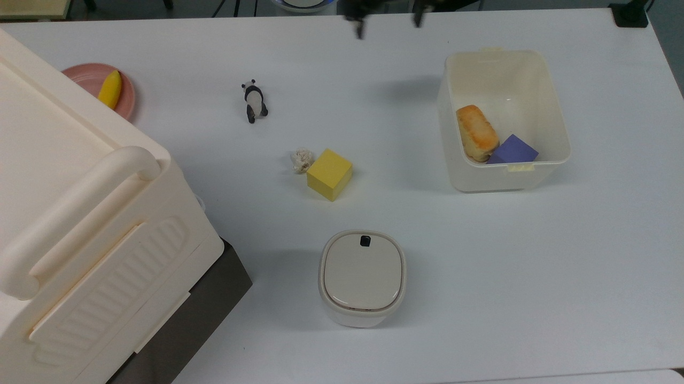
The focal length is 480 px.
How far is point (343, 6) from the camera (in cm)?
66.1
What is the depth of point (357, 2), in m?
0.667
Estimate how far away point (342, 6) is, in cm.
66.3
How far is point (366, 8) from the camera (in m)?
0.656
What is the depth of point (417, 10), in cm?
70.0
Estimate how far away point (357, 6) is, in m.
0.668
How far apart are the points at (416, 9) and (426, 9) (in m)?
0.014
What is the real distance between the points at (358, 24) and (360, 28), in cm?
0.6
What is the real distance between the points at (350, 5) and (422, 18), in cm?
13.2
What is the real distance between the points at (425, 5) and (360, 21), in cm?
9.7
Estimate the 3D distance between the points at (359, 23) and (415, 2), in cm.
9.3
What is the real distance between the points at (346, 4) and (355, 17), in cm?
3.2
